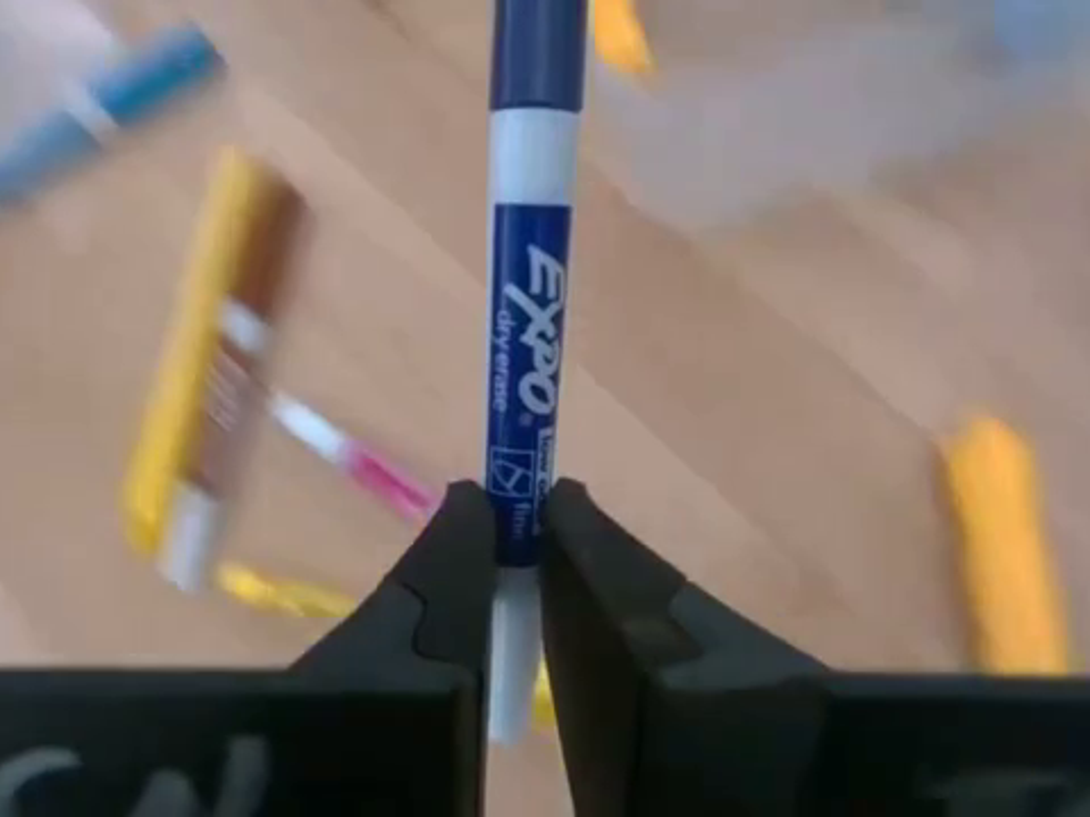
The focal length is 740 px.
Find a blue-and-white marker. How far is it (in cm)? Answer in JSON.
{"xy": [523, 219], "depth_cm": 9.0}
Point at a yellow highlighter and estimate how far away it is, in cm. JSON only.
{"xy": [1011, 579], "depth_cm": 16.9}
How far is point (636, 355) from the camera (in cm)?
21.6
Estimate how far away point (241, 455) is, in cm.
24.3
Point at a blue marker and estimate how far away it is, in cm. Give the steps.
Location: (119, 98)
Edges: (47, 113), (80, 162)
Apparent span = sqrt((80 - 47)^2 + (162 - 113)^2) = 59 px
Physical span: about 2.3 cm
Depth = focal length * physical span / apparent span = 740 * 2.3 / 59 = 28.8 cm
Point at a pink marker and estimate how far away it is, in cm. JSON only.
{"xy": [375, 475], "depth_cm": 22.6}
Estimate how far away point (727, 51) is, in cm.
22.6
